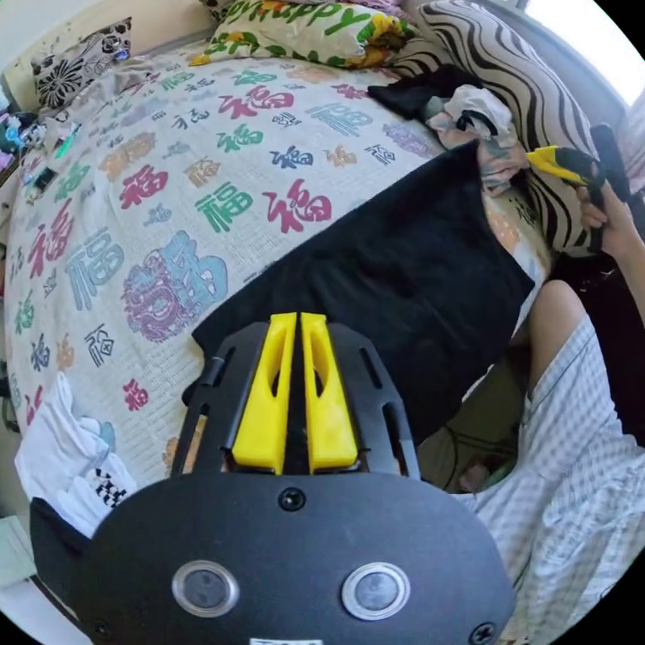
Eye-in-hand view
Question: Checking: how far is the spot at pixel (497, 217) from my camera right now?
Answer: 480 millimetres

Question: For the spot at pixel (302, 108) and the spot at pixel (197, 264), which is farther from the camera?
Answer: the spot at pixel (302, 108)

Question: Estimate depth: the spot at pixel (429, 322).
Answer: 379 millimetres

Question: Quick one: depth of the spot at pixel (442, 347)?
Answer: 375 millimetres

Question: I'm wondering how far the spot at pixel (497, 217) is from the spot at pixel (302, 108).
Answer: 588 millimetres

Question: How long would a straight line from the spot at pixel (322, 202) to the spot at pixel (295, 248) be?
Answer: 118 millimetres

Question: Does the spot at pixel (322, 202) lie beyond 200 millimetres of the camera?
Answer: yes

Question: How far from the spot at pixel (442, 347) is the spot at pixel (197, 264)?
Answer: 432 millimetres

